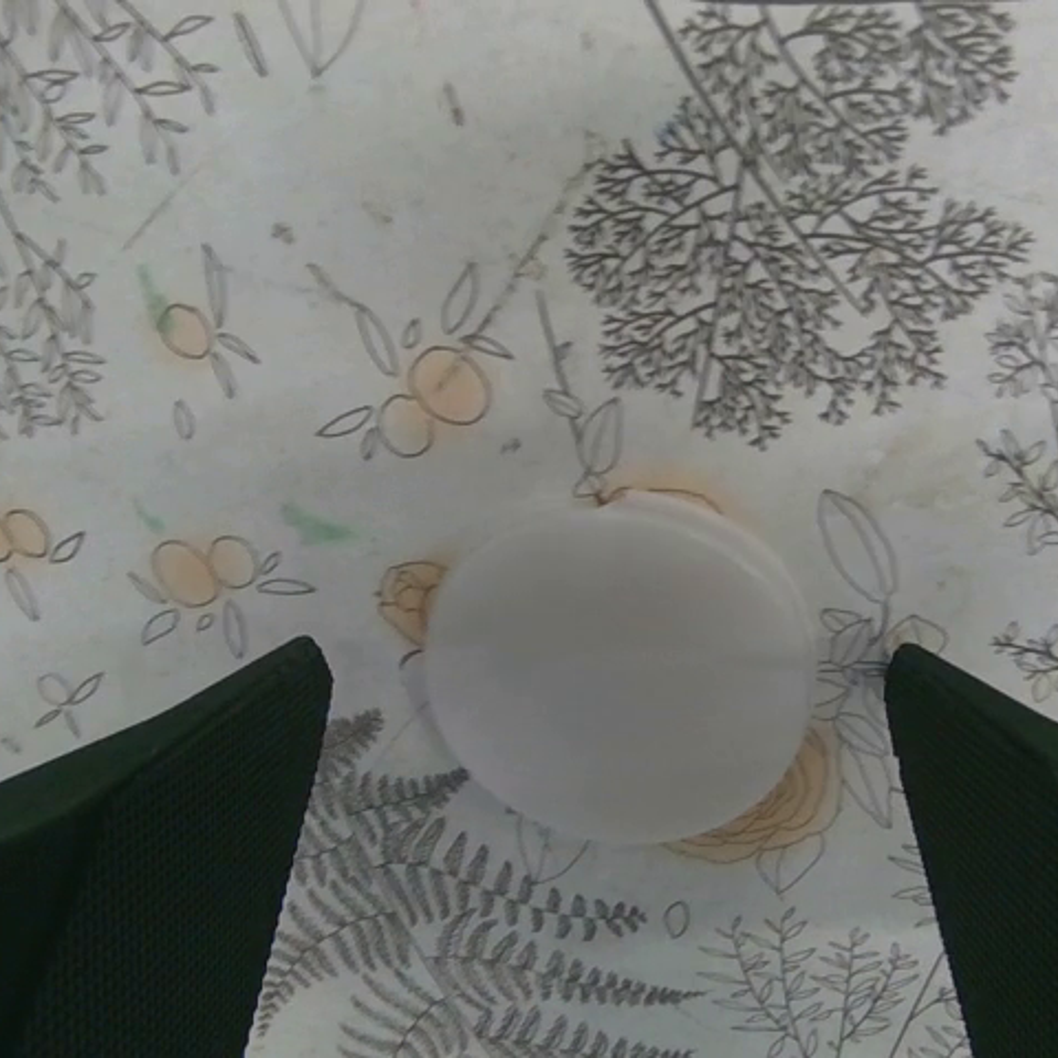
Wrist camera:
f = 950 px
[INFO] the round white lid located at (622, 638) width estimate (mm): 67
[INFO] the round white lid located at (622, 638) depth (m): 0.156
